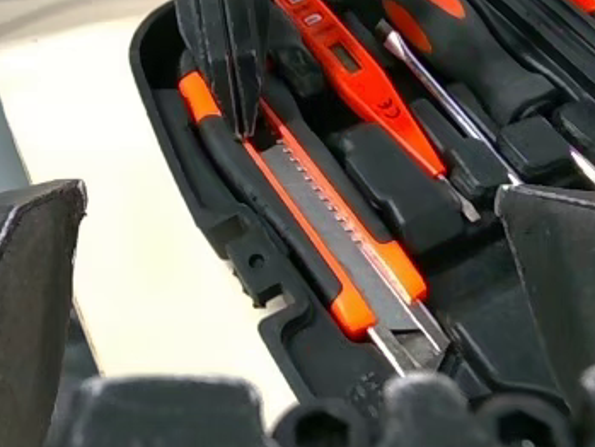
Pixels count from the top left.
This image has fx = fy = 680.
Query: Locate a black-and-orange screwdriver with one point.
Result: 454,33
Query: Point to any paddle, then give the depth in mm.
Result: I don't see the paddle anywhere in the frame.
